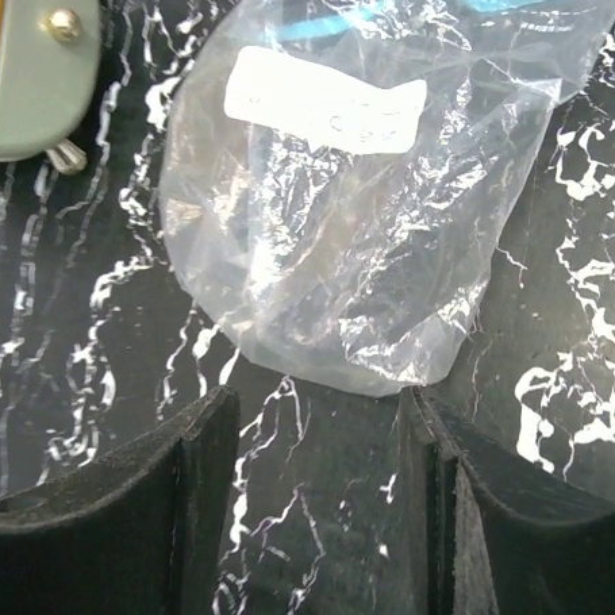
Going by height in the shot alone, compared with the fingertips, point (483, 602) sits lower.
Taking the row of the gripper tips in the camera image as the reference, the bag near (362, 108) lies above it.
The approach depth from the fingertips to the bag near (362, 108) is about 0.199 m.
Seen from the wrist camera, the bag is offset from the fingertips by 0.019 m right.
